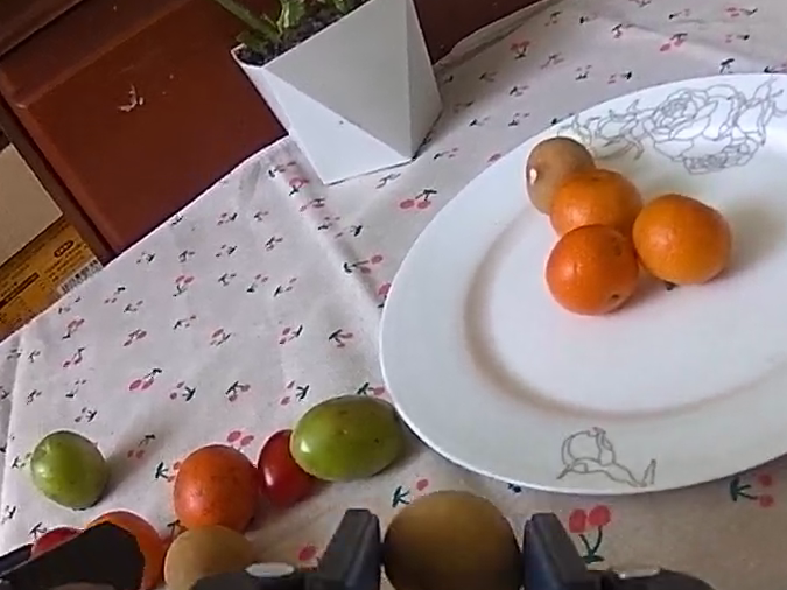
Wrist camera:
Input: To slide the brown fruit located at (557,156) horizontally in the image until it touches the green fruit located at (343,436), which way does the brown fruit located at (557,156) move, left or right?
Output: left
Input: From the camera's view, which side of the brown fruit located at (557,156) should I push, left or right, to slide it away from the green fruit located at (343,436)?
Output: left
